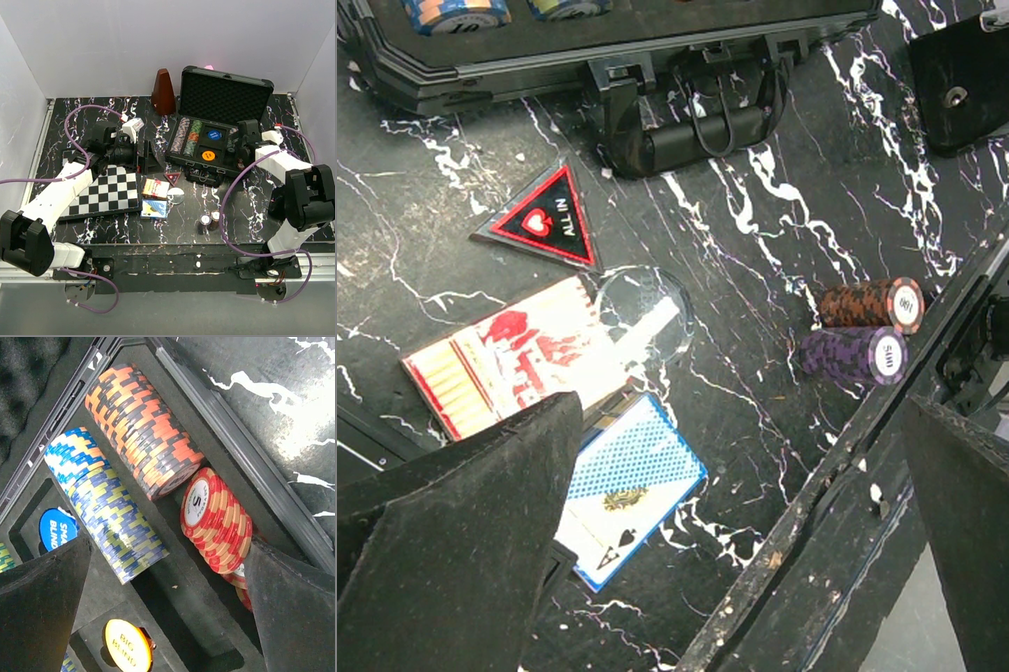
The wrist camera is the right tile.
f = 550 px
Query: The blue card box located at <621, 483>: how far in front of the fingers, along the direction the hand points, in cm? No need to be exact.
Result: 5 cm
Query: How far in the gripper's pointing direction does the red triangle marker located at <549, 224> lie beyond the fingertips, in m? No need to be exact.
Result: 0.15 m
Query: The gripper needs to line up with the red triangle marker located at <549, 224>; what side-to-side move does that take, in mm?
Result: 106 mm left
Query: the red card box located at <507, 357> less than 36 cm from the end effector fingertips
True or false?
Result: true
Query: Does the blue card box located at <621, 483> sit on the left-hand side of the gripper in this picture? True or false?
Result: true
